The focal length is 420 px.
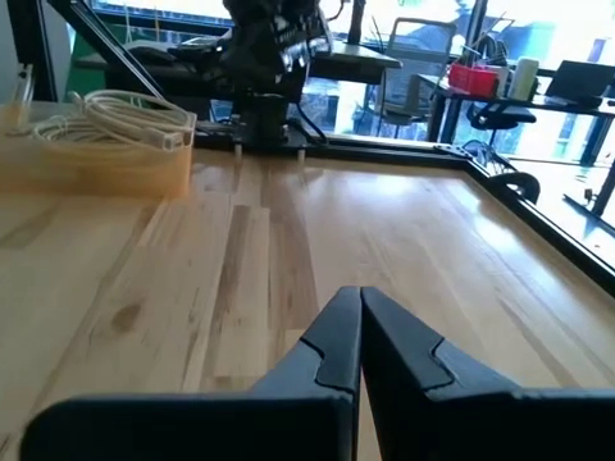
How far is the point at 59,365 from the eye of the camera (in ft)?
0.919

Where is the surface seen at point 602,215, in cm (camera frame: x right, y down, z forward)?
(217.7, -10.9, 294.2)

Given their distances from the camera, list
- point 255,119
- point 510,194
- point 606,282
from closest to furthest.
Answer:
point 606,282 → point 510,194 → point 255,119

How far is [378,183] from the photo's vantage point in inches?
26.09

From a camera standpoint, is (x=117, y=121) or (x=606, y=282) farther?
(x=117, y=121)

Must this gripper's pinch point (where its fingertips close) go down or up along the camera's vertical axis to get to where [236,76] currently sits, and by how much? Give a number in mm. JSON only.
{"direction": "up", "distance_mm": 197}

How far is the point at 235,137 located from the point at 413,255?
1.289ft

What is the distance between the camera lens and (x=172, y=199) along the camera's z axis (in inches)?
20.85

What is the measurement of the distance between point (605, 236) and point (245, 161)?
2.900 meters

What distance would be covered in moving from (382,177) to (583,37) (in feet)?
12.983

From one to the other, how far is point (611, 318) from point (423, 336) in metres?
0.426

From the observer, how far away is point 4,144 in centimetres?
46.5

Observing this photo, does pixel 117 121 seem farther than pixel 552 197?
No

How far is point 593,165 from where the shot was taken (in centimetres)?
359.2

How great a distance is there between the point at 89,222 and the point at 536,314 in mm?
468

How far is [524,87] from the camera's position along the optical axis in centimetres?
220.8

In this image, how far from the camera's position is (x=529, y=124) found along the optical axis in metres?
3.499

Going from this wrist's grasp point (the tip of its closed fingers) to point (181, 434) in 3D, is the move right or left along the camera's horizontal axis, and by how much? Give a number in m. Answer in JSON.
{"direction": "left", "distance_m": 0.026}

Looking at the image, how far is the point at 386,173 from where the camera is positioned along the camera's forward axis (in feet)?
2.339

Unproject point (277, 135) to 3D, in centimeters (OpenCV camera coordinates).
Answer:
(-5.1, -16.6, 72.3)

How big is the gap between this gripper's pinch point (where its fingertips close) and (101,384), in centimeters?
23.2

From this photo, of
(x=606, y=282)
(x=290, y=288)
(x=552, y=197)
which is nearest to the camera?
(x=290, y=288)

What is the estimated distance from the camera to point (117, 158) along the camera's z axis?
490 mm

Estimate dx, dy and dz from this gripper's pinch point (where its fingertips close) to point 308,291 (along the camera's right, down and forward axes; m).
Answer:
(-0.014, 0.037, 0.275)

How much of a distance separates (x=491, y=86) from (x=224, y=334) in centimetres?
231.3

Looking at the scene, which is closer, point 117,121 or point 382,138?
point 117,121

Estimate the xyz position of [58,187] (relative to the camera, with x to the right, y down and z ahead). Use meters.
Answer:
(-0.295, -0.051, 0.499)
